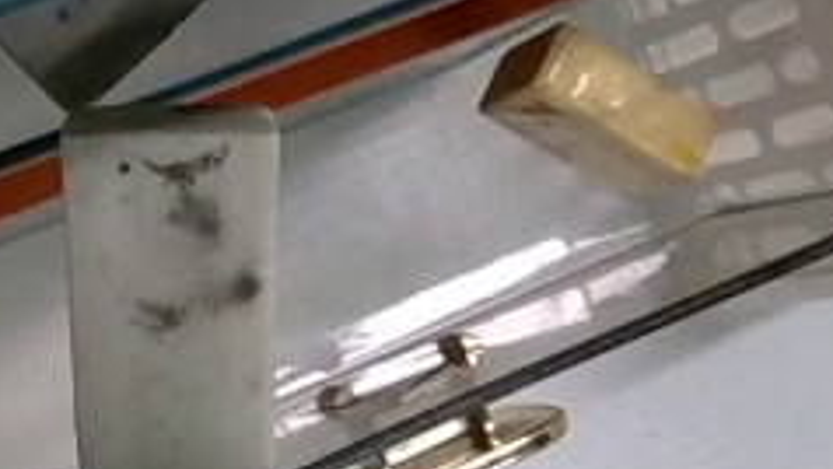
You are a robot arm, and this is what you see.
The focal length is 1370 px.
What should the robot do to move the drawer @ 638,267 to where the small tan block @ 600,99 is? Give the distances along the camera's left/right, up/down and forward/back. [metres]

Left by 0.044 m, up by 0.017 m, back by 0.124 m.

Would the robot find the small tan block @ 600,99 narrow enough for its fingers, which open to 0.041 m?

Yes.

